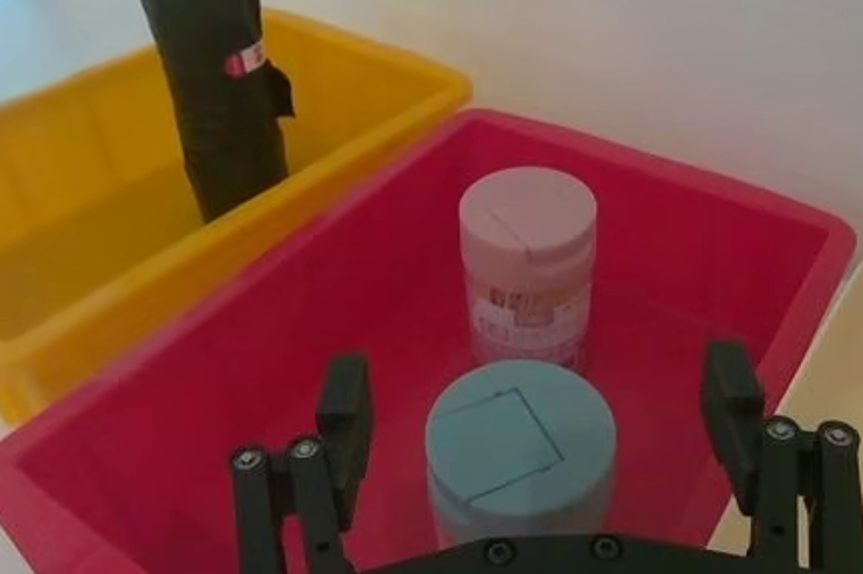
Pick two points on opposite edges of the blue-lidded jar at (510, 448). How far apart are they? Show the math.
Real size ≈ 4.7 cm
Edge pixels: (425, 456), (615, 439)
Size in the image = √((615 - 425)² + (456 - 439)²) = 191 px
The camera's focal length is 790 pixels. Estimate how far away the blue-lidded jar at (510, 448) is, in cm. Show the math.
Distance = focal length · real size / size in the image = 790 · 4.7 / 191 = 19.4 cm
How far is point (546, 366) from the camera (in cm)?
21.4
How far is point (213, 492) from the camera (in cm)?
27.0
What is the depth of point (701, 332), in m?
0.331
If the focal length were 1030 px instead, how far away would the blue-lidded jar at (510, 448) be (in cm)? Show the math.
Distance = focal length · real size / size in the image = 1030 · 4.7 / 191 = 25.3 cm
